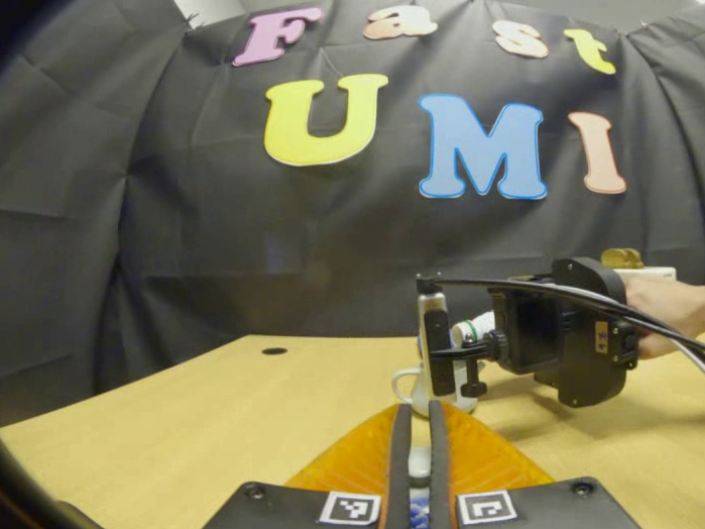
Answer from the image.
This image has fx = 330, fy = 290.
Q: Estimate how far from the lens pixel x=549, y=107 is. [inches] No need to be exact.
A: 28
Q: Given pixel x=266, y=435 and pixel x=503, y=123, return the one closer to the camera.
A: pixel x=266, y=435
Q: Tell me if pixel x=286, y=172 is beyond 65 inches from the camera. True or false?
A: False
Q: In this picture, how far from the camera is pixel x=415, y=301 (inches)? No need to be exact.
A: 31
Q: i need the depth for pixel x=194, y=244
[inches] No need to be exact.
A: 31
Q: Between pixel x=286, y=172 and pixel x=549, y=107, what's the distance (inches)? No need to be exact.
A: 30
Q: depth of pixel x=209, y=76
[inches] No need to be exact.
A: 31
